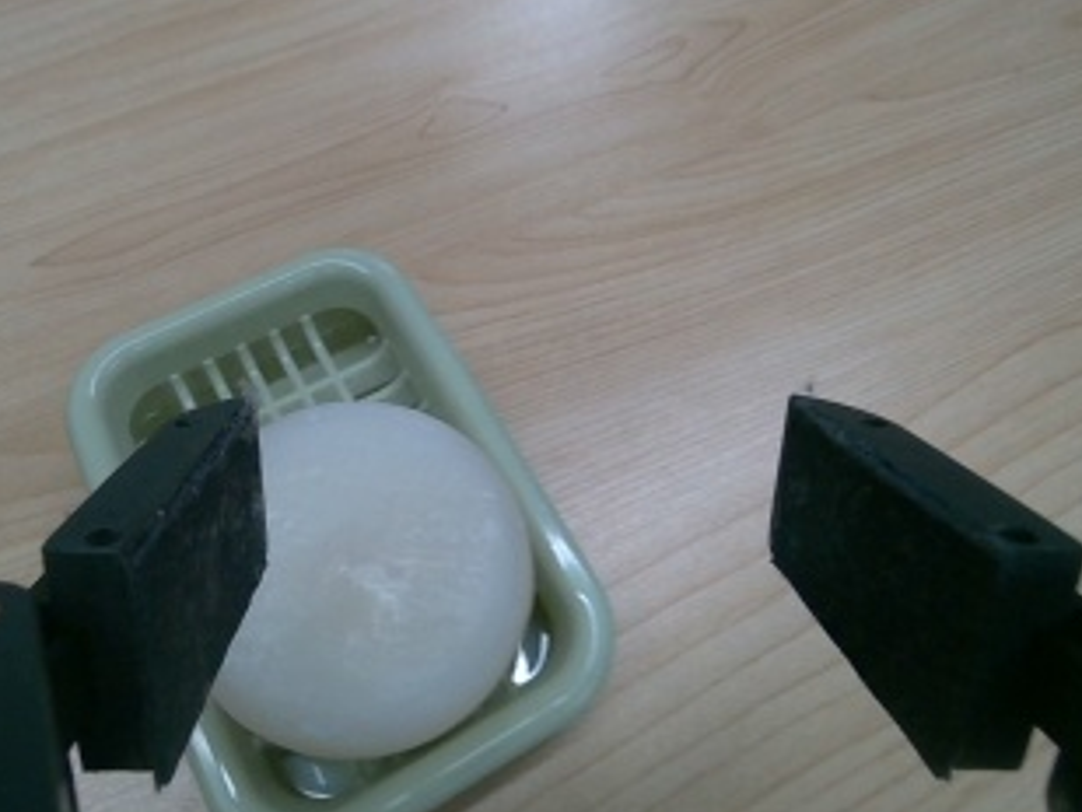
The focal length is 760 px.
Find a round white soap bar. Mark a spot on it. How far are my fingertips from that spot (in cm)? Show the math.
Where the fingertips would meet: pixel (506, 453), depth ≈ 11.4 cm
Round white soap bar: pixel (376, 589), depth ≈ 13.0 cm
Forward = object depth − fingertip depth = 13.0 − 11.4 = 1.6 cm
Right of the fingertips ≈ -2.1 cm
Down from the fingertips ≈ 2.4 cm
Distance = √(forward² + right² + down²) = √(1.6² + (-2.1)² + 2.4²) = 3.6 cm
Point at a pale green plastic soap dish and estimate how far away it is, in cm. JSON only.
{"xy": [576, 589], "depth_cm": 15.2}
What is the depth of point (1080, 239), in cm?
23.5
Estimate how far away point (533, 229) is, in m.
0.23
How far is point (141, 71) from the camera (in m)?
0.26
